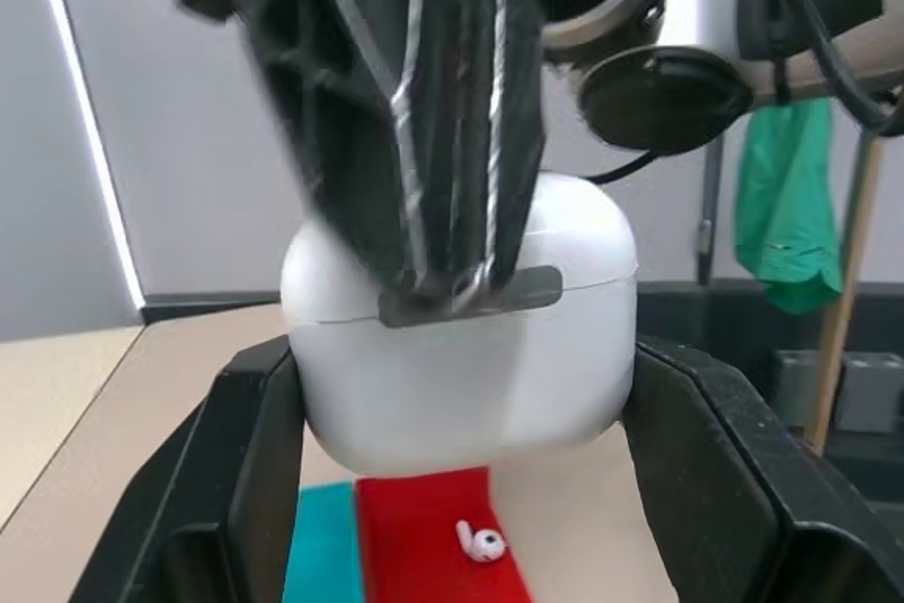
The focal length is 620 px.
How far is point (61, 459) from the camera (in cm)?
44.0
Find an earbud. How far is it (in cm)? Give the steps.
Location: (484, 547)
Opposite edges: (458, 537), (505, 552)
Apparent size = sqrt((505 - 458)^2 + (552 - 537)^2) = 49 px
Actual size ≈ 2.3 cm
Depth = focal length * actual size / apparent size = 620 * 2.3 / 49 = 29.1 cm
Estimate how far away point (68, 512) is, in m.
0.38
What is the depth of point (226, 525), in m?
0.06
